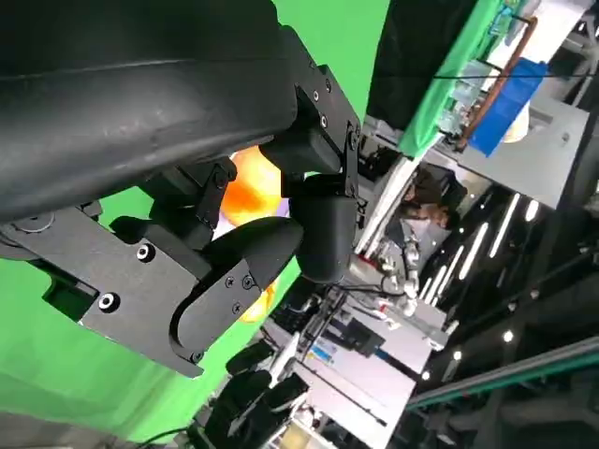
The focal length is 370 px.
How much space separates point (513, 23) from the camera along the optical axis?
3.602 feet

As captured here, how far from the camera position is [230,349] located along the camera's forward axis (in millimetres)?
685

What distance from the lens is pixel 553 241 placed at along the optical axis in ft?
15.780

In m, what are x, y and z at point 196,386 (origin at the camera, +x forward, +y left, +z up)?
(0.610, 0.180, -0.269)

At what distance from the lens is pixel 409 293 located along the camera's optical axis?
2.532 m

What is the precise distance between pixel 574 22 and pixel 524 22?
77.0 cm

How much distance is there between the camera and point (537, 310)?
3991mm

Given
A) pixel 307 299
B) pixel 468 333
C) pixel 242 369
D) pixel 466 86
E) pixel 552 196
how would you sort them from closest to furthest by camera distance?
1. pixel 242 369
2. pixel 466 86
3. pixel 552 196
4. pixel 307 299
5. pixel 468 333

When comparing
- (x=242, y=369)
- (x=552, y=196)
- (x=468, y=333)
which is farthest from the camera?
(x=468, y=333)

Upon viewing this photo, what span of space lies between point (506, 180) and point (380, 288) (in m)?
1.559

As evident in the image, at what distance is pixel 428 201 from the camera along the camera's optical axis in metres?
3.137

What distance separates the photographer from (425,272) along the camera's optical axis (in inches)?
243.93

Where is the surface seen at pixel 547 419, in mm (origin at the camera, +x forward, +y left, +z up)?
(3119, -2076, -1666)

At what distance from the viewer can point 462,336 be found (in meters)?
5.354

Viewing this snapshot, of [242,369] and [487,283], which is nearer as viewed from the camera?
[242,369]

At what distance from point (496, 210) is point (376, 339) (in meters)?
3.759

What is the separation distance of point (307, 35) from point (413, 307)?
2.466 m

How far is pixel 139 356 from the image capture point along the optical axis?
0.368 metres

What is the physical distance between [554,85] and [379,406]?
5037 millimetres

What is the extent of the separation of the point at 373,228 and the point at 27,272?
1.447 meters

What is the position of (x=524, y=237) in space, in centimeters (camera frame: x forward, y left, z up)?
(561.3, -337.5, -17.1)

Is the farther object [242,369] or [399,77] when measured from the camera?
[399,77]

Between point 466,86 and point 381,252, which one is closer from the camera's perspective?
point 466,86
